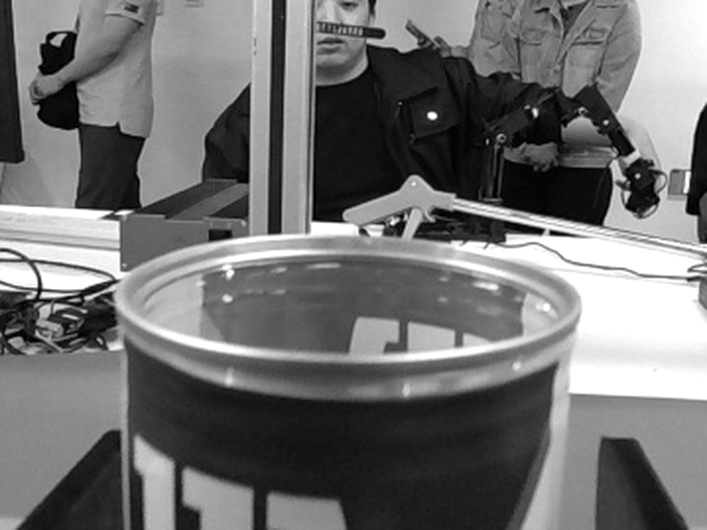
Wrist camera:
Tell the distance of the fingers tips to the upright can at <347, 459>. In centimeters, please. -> 7.6
